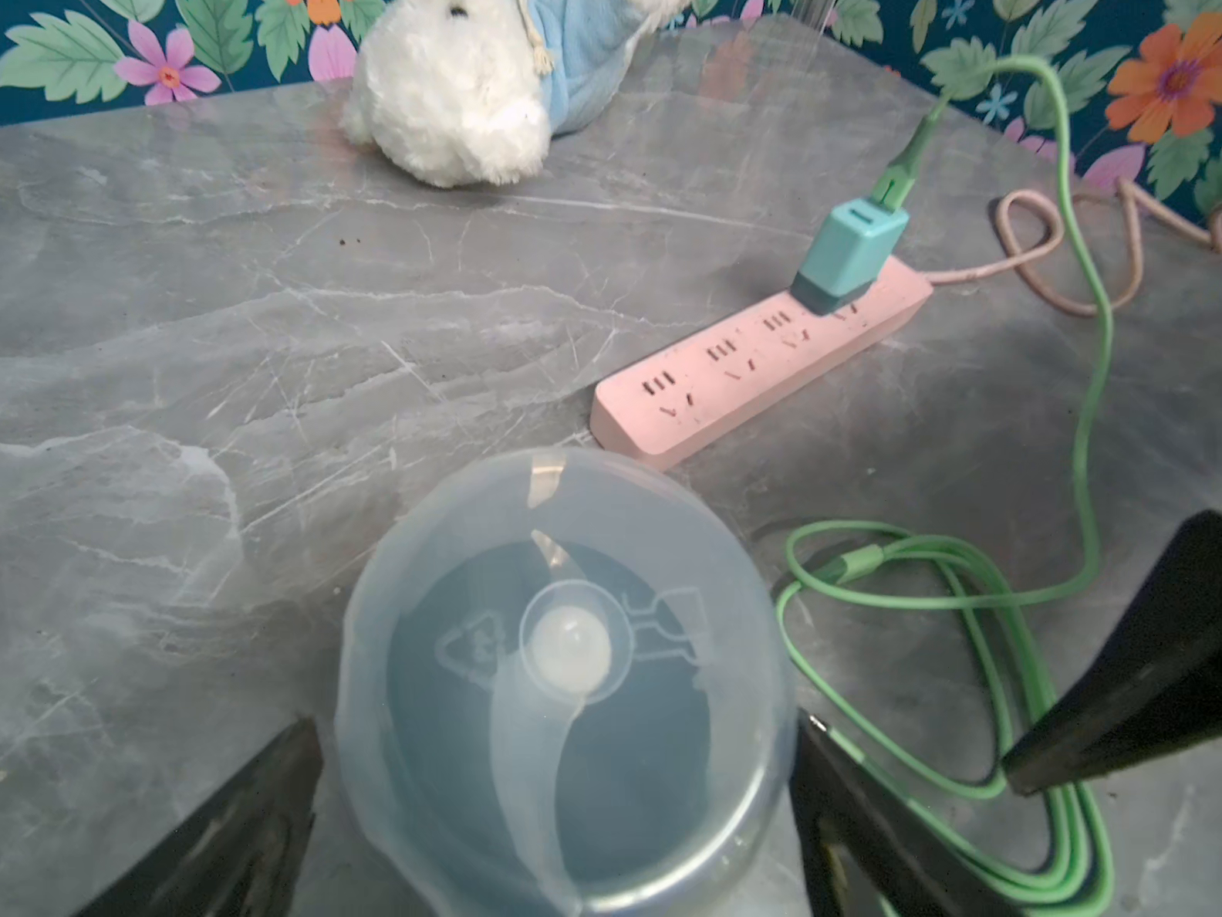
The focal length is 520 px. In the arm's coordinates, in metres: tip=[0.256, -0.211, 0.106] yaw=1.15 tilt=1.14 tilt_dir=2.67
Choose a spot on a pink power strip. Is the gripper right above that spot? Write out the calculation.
Pink power strip: at (712, 381)
Spot straight below the gripper: (532, 812)
Offset right in the picture ≈ 0.080 m
Offset up in the picture ≈ 0.161 m
Picture right, in the arm's axes = (cos(yaw), sin(yaw)) = (cos(1.15), sin(1.15)) = (0.408, 0.913)
Picture up, in the arm's axes = (-sin(yaw), cos(yaw)) = (-0.913, 0.408)
Move = offset right * picture right + offset up * picture up = 0.080 * (0.408, 0.913) + 0.161 * (-0.913, 0.408) = (-0.114, 0.139) m
Goal = tip + move = (0.256, -0.211) + (-0.114, 0.139) = (0.142, -0.072) m
Length of the move = sqrt((-0.114)^2 + 0.139^2) = 0.180 m
Lined up (within 0.02 m)? 0.180 >= 0.02, so no
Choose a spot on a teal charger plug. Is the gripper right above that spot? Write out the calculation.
Teal charger plug: at (861, 230)
Spot straight below the gripper: (532, 812)
Offset right in the picture ≈ 0.149 m
Offset up in the picture ≈ 0.216 m
Picture right, in the arm's axes = (cos(yaw), sin(yaw)) = (cos(1.15), sin(1.15)) = (0.408, 0.913)
Picture up, in the arm's axes = (-sin(yaw), cos(yaw)) = (-0.913, 0.408)
Move = offset right * picture right + offset up * picture up = 0.149 * (0.408, 0.913) + 0.216 * (-0.913, 0.408) = (-0.136, 0.224) m
Goal = tip + move = (0.256, -0.211) + (-0.136, 0.224) = (0.120, 0.013) m
Length of the move = sqrt((-0.136)^2 + 0.224^2) = 0.262 m
Lined up (within 0.02 m)? 0.262 >= 0.02, so no
